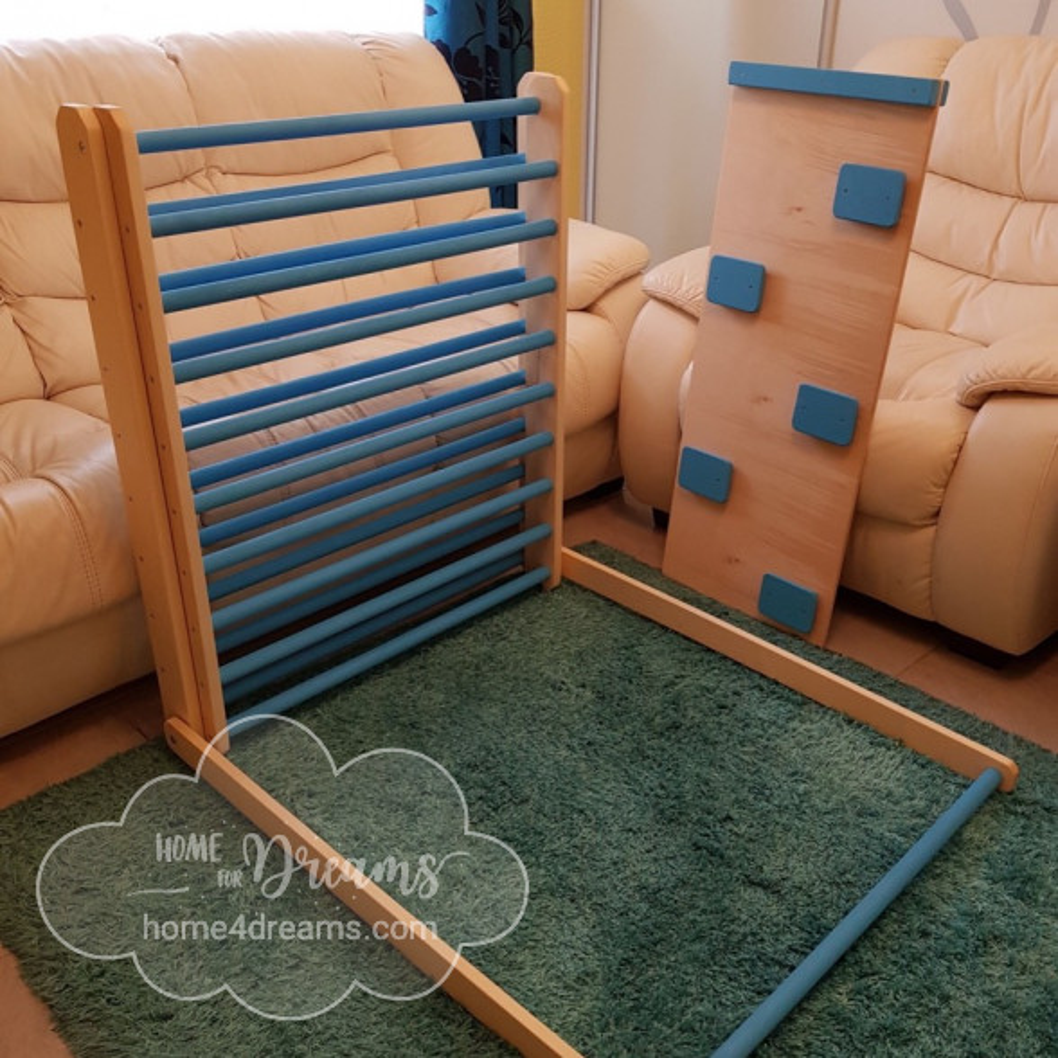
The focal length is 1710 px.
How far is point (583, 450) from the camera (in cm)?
360.2
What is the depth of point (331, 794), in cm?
280.8
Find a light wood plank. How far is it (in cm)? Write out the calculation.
Position in the image: (790, 672)
Endpoints: (564, 560), (1013, 780)
Span in the image = √((1013 − 564)² + (780 − 560)²) = 500 px
Actual span ≈ 89.9 cm
Depth = focal length × actual span ÷ span in the image = 1710 × 89.9 ÷ 500 = 307.5 cm
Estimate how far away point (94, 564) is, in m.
2.771
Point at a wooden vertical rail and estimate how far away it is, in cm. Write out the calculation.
Position in the image: (134, 414)
Endpoints: (74, 107), (193, 727)
Span in the image = √((193 − 74)² + (727 − 107)²) = 631 px
Actual span ≈ 96.9 cm
Depth = focal length × actual span ÷ span in the image = 1710 × 96.9 ÷ 631 = 262.6 cm
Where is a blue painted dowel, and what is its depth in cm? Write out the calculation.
Position in the image: (342, 198)
Endpoints: (152, 227), (555, 166)
Span in the image = √((555 − 152)² + (227 − 166)²) = 408 px
Actual span ≈ 64.1 cm
Depth = focal length × actual span ÷ span in the image = 1710 × 64.1 ÷ 408 = 268.7 cm
